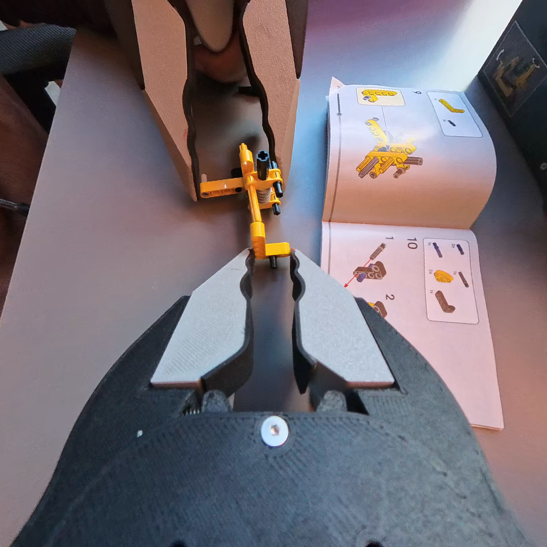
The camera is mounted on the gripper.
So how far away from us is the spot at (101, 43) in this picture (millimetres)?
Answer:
The spot at (101, 43) sits about 238 mm away.
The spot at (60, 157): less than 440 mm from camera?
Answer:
yes
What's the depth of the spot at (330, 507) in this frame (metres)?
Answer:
It's 0.04 m away.
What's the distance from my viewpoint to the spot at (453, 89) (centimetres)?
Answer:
I'd estimate 20 cm.
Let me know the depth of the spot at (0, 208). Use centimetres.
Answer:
About 21 cm from the camera.
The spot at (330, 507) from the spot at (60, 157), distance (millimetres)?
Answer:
Looks like 287 mm.
